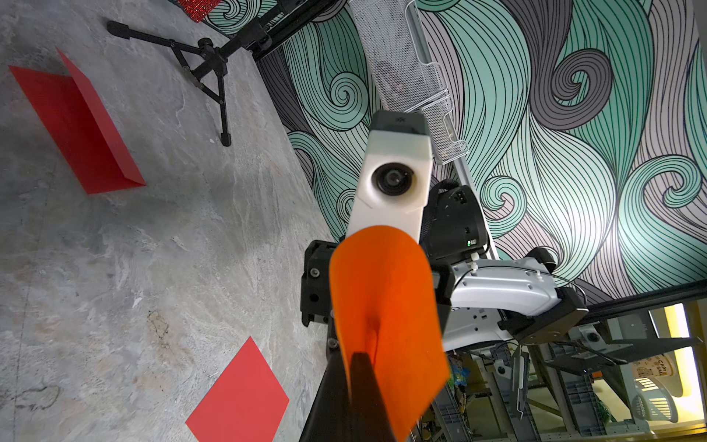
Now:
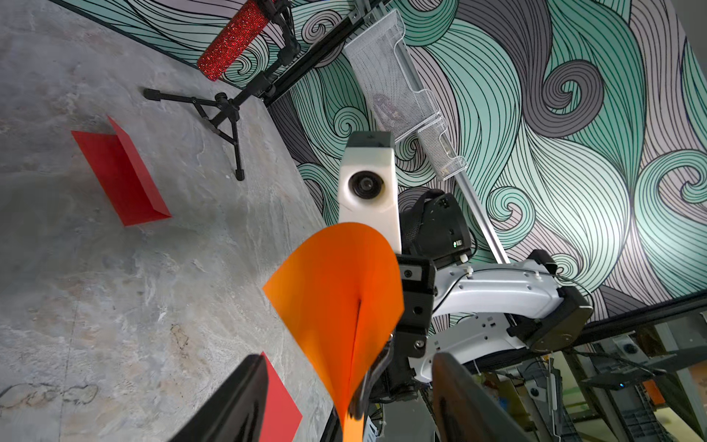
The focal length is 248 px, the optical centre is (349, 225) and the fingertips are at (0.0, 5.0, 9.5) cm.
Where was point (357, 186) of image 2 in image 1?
[382, 179]
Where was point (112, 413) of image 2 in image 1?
[79, 416]
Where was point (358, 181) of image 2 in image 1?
[384, 174]
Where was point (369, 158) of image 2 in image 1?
[400, 147]
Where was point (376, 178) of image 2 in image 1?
[407, 171]
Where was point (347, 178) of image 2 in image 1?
[371, 169]
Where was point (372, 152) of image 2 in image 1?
[404, 139]
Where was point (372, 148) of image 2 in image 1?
[404, 135]
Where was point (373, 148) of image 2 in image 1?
[405, 135]
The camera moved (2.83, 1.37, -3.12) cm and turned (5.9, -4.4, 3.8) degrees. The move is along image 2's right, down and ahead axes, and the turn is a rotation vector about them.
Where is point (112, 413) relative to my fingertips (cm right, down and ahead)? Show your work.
Same point in image 1: (79, 416)
Lens distortion: small
Corrected for the turn = (79, 416) rotated by (-5.9, 4.4, -3.8) degrees = (110, 461)
Disparity in y = 461 - 413 = 48 px
Pixels from centre = 461 - 225 = 236 px
Depth = (focal length × move down - pixels from centre × move ahead) / disparity = (248 × 1.37 - 236 × (-3.12)) / 48 = (339.76 - (-736.32)) / 48 = 1076.08 / 48 = 22.4 cm
Right of the camera ≈ -21.5 cm
Down from the camera ≈ 16.0 cm
From the fingertips = (right, down, depth) - fingertips = (-21.5, 16.0, 22.4) - (0.0, 5.0, 9.5) = (-21.5, 11.0, 12.9) cm
If I closed now, would that point be between the fingertips? no
